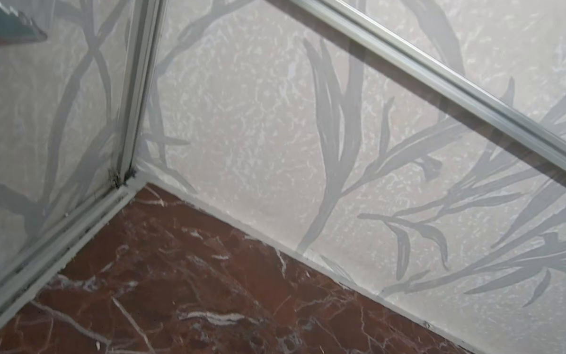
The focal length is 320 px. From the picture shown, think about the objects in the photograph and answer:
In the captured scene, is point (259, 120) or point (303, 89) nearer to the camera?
point (303, 89)

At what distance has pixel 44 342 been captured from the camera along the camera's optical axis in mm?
344

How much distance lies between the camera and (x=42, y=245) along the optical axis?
0.475 meters

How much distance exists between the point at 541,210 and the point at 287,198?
1.437ft

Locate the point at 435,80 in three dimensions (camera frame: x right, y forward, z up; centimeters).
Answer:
(21.0, 45.4, 12.2)

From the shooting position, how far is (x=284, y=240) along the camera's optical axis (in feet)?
2.200

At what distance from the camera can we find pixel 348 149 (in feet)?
1.838

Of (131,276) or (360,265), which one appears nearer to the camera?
(131,276)

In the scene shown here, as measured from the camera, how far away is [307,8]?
1.463ft

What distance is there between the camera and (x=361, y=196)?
0.597 m

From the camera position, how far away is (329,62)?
0.503m

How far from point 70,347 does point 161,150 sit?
1.175 feet

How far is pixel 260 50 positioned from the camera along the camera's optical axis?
0.513 m

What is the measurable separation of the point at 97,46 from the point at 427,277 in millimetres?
690

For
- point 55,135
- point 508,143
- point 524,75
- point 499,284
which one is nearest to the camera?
point 55,135

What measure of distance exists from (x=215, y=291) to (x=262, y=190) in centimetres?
20.6

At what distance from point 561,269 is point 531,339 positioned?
185mm

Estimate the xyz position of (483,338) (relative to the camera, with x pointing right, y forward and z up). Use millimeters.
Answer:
(448, 692, -338)

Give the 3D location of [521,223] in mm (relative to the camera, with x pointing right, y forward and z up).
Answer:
(421, 565, -79)

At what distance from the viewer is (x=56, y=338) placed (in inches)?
13.86

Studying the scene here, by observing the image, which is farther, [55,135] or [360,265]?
[360,265]

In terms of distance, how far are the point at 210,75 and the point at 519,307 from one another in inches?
29.05

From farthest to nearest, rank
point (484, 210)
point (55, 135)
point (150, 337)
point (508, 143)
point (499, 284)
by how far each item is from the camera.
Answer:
point (499, 284) > point (484, 210) > point (508, 143) > point (55, 135) > point (150, 337)
